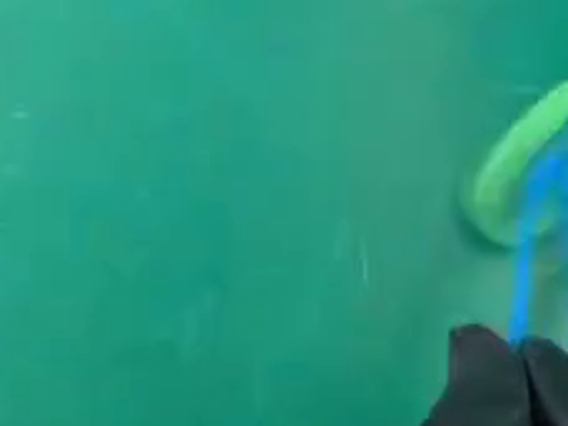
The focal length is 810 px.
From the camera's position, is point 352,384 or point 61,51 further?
point 61,51

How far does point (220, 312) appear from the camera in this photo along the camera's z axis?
0.539ft

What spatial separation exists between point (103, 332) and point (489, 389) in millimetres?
98

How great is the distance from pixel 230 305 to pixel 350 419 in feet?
0.11

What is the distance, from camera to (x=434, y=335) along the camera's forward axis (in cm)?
15.9

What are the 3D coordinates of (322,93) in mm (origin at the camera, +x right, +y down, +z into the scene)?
(9, -25, 175)

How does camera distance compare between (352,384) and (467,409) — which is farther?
(352,384)

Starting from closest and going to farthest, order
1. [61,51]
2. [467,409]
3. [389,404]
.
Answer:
[467,409] → [389,404] → [61,51]

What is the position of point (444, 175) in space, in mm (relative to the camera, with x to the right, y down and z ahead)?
(34, -8, 168)

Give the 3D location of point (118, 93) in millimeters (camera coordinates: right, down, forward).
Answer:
(-33, -25, 178)

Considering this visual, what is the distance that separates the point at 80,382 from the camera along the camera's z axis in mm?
163

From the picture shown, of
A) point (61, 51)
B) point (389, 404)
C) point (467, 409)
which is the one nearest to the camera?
point (467, 409)

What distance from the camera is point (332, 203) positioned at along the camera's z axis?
0.552 ft

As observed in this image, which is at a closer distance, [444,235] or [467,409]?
[467,409]

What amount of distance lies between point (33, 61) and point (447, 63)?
8.7 cm

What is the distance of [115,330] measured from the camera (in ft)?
0.54

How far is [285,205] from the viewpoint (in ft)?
0.55

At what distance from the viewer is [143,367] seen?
163 mm

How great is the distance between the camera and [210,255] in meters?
0.17

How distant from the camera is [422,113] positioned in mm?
172

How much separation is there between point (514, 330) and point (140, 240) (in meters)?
0.08

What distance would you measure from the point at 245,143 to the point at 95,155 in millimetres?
30
